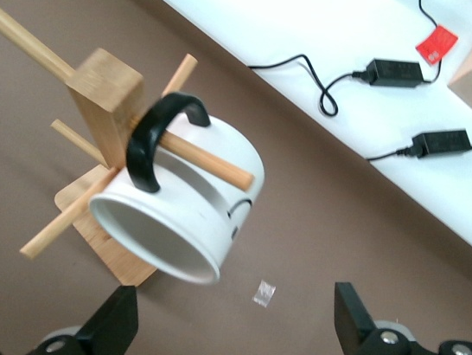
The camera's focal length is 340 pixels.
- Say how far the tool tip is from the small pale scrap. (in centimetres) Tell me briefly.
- roughly 33.1 cm
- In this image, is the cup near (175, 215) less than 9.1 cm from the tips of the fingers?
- Yep
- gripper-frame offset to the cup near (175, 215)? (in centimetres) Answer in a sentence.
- You'd move 3.5 cm left, 3.3 cm up and 2.2 cm forward.
